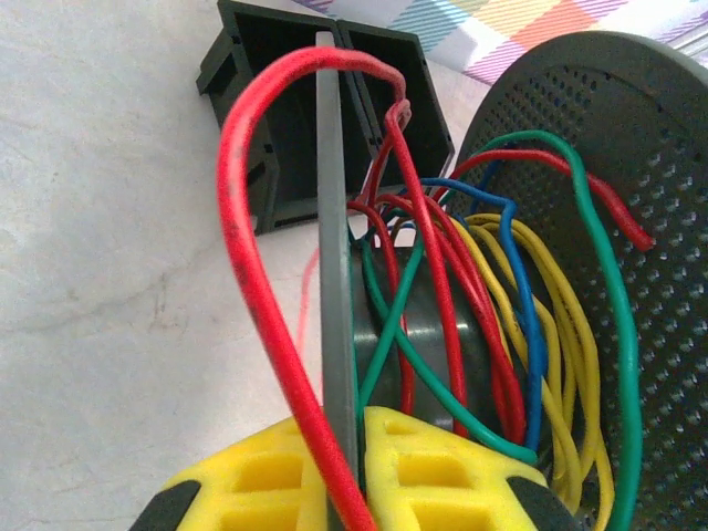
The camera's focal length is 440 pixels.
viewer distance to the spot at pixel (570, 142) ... 12.9 centimeters
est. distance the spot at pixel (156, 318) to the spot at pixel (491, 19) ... 56.5 centimeters
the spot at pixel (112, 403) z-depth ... 30.3 centimeters
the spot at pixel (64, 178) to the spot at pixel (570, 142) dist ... 33.1 centimeters
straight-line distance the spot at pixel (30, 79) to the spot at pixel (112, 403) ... 24.2 centimeters
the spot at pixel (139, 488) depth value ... 30.2 centimeters
